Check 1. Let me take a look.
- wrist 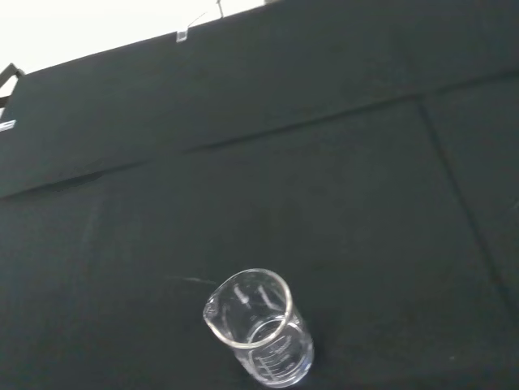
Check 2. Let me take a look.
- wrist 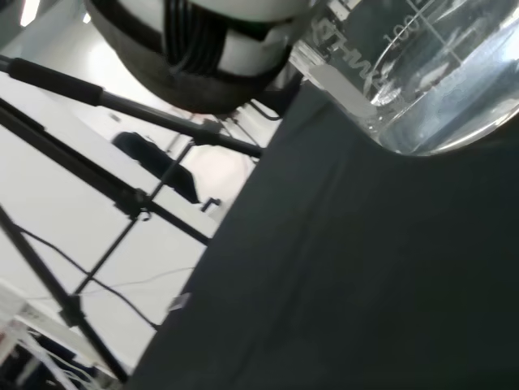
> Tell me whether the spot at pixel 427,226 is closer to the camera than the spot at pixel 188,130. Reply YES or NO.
YES
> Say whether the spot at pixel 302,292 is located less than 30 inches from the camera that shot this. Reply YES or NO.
YES
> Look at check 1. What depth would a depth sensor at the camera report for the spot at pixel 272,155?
25.1 inches
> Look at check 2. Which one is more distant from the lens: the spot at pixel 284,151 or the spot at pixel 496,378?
The spot at pixel 284,151
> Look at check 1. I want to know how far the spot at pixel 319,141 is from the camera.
24.8 inches
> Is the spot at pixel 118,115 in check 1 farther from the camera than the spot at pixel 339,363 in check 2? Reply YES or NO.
YES
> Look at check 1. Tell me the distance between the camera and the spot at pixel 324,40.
30.3 inches
